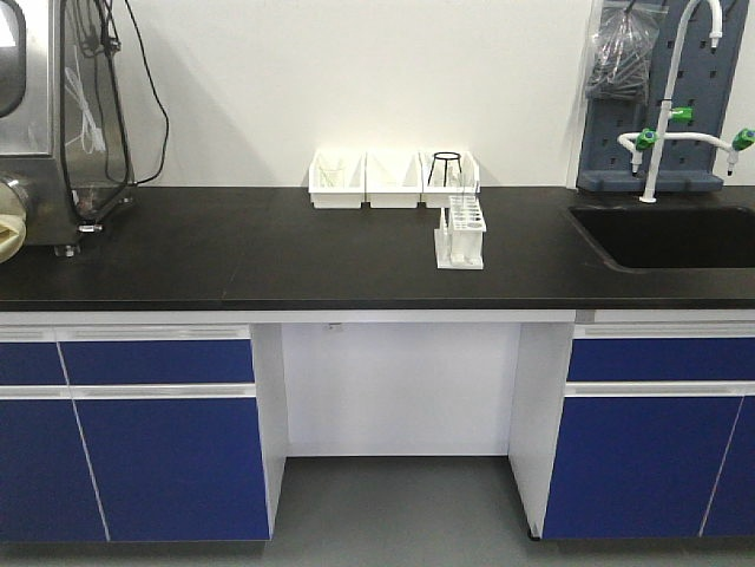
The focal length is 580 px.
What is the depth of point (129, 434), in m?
1.315
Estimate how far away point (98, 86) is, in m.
1.671
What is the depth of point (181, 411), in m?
1.291
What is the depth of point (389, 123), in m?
1.717
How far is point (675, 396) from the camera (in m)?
1.259
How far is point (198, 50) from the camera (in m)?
1.660
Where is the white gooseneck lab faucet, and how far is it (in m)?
(634, 145), 1.447 m
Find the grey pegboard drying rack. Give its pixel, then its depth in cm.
(704, 75), 163.2 cm
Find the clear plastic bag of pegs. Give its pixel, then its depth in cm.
(624, 33), 158.0 cm
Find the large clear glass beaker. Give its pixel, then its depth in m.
(330, 176), 1.724 m
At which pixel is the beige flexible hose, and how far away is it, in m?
(13, 220), 1.226 m
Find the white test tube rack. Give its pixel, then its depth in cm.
(459, 239), 126.2 cm
